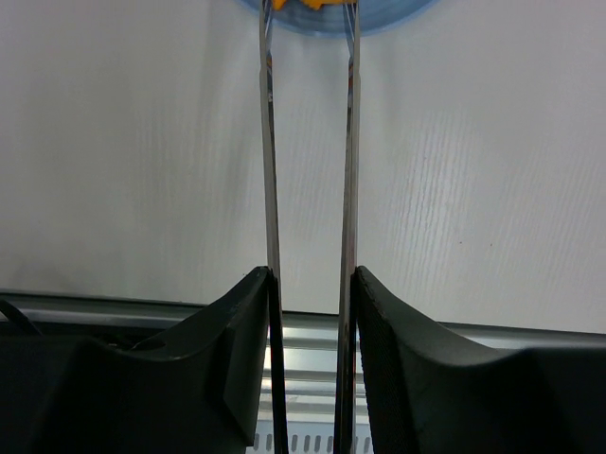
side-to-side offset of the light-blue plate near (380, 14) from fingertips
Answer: Roughly 43 millimeters to the right for the light-blue plate near (380, 14).
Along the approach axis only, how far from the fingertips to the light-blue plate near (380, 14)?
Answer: About 172 millimeters, forward only.
